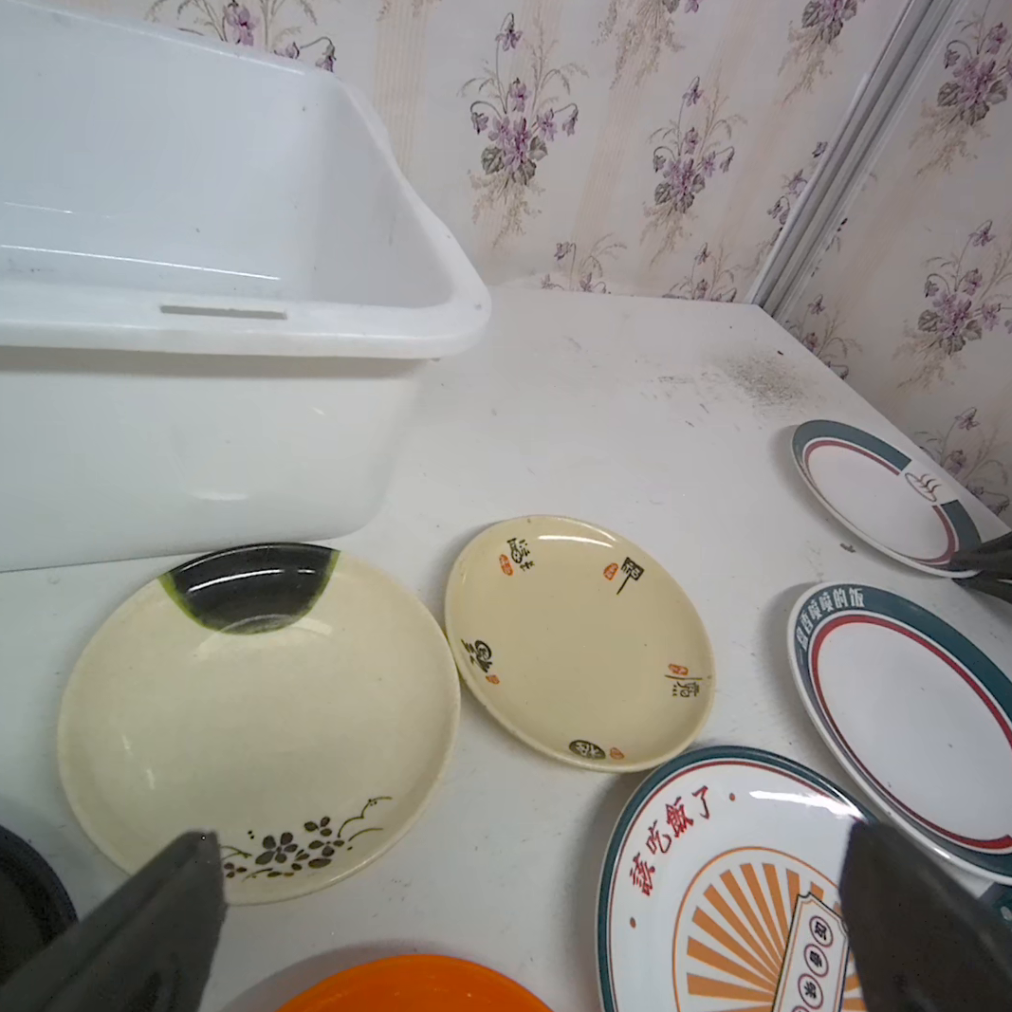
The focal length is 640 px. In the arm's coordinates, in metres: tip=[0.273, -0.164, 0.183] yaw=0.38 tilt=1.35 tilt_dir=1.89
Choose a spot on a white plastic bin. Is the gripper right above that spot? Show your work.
White plastic bin: at (28, 342)
Spot straight below the gripper: below the image
Gap right in the image ≈ -0.144 m
Gap up in the image ≈ 0.133 m
Image right, in the arm's axes = (cos(yaw), sin(yaw)) = (cos(0.38), sin(0.38)) = (0.929, 0.371)
Image up, in the arm's axes = (-sin(yaw), cos(yaw)) = (-0.371, 0.929)
Move = gap right × image right + gap up × image up = -0.144 × (0.929, 0.371) + 0.133 × (-0.371, 0.929) = (-0.183, 0.070) m
Target = tip + move = (0.273, -0.164) + (-0.183, 0.070) = (0.090, -0.094) m
Distance to move = √((-0.183)² + 0.070²) = 0.196 m
Lined up (within 0.02 m)? 0.196 ≥ 0.02, so no
